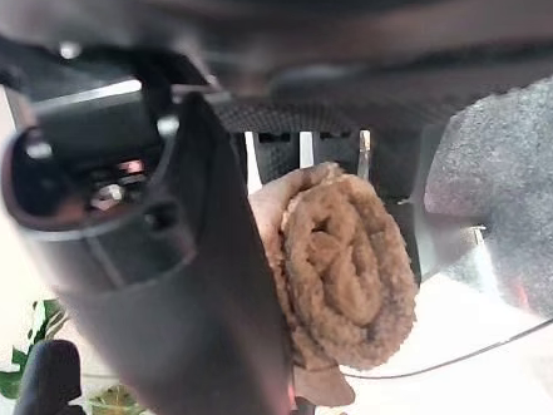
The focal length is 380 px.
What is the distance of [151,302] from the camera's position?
0.221 ft

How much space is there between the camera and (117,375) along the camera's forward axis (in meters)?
0.079

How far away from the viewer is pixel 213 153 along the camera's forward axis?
67mm

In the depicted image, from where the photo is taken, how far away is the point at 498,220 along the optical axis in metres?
0.602

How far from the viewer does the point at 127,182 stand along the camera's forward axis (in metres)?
0.063

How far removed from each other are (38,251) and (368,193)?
0.242ft

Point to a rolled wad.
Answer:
(344, 268)

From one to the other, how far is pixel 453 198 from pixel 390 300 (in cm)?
63.4

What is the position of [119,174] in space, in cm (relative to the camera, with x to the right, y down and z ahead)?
(-2.6, -0.5, 6.4)

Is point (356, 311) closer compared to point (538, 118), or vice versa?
point (356, 311)

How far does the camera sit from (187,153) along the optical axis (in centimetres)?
6.2

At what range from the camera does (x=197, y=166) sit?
6.4 centimetres

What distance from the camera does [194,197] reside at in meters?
0.064

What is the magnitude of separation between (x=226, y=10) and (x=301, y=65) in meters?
0.012

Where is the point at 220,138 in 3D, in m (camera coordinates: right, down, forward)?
(-0.010, -0.012, 0.069)

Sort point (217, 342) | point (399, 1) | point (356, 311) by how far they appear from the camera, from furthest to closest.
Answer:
point (356, 311)
point (217, 342)
point (399, 1)

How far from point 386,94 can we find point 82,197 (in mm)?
52
